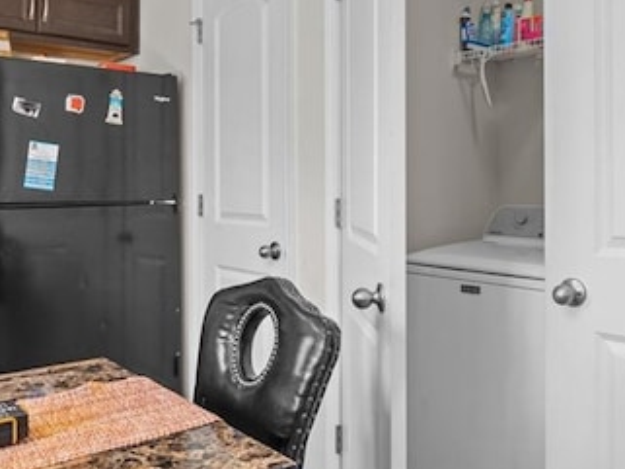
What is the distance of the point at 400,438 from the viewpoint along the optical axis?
1469mm

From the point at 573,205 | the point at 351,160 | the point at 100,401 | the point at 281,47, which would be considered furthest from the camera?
the point at 281,47

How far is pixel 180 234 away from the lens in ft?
10.0

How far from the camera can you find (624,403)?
1.45 metres

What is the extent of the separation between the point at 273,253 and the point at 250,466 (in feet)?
4.89

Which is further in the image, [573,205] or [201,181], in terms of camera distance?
[201,181]

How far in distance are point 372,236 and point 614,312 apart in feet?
1.91

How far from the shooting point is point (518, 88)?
8.50 feet

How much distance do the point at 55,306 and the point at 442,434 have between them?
1.63 metres

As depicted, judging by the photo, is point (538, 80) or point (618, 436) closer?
point (618, 436)

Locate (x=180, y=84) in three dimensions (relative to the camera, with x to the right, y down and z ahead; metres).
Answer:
(-0.61, -0.70, 3.01)

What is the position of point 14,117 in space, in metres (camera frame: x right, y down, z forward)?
(-1.17, -0.47, 2.62)

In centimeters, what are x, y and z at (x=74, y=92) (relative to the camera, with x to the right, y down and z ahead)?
(-98, -60, 273)

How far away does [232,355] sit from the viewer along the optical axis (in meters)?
1.39

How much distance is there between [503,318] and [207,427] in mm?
993

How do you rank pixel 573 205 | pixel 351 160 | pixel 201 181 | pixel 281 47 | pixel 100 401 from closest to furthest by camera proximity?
pixel 100 401, pixel 573 205, pixel 351 160, pixel 281 47, pixel 201 181

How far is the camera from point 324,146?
2.17 m

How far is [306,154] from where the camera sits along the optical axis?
2263 mm

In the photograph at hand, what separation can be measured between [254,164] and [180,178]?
2.06ft

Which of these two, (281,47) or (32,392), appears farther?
(281,47)

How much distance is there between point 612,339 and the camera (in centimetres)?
146

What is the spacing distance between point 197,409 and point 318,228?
1.09 meters

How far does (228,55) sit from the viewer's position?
266 centimetres
